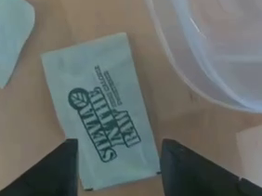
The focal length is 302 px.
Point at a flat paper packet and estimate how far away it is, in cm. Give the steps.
Position in the image: (103, 110)
Opposite edges: (83, 43), (120, 184)
Size in the image = √((120 − 83)² + (184 − 43)²) = 146 px
Physical size ≈ 6.0 cm
Depth = focal length × physical size / size in the image = 302 × 6.0 / 146 = 12.4 cm
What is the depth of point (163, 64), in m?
0.112
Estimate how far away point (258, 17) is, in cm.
10.5
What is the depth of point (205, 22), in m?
0.107
